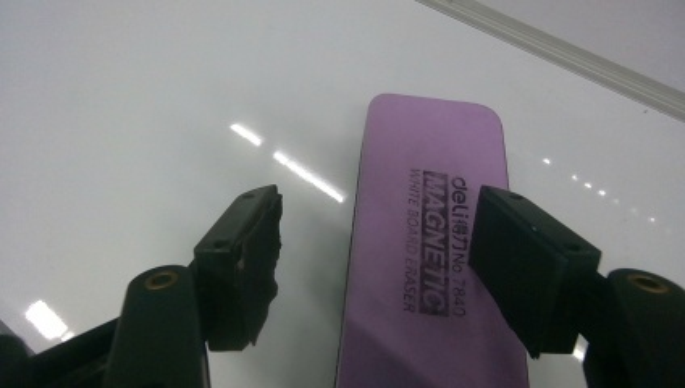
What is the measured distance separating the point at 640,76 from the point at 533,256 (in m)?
0.178

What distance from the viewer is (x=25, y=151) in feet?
0.488

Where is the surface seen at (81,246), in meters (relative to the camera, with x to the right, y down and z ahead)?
(-0.099, 0.020, 0.132)

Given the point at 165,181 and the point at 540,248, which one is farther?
the point at 165,181

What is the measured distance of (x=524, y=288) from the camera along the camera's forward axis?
70 mm

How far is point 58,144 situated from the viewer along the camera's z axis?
0.495 ft

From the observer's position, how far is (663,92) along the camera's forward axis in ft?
0.580

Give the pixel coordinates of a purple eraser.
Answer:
(432,243)

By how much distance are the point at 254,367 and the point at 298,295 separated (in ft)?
0.090

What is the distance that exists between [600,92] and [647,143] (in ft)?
0.105

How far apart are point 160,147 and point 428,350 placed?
135mm

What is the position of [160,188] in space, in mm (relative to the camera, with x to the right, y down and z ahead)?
(-74, -2, 144)

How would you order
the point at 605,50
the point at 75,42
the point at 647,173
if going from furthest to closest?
1. the point at 605,50
2. the point at 75,42
3. the point at 647,173

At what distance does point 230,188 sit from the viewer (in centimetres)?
14.5

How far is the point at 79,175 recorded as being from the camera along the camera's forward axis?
0.145m

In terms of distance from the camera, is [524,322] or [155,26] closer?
[524,322]

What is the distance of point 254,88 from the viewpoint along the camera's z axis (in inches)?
6.60

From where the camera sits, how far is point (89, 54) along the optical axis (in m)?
0.174
